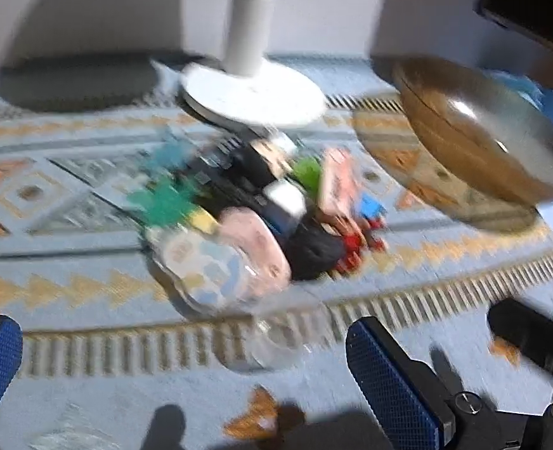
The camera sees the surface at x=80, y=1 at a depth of 14.1 inches.
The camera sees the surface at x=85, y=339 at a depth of 7.6 inches.
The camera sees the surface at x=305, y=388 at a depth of 8.2 inches.
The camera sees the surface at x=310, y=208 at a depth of 10.8 inches.
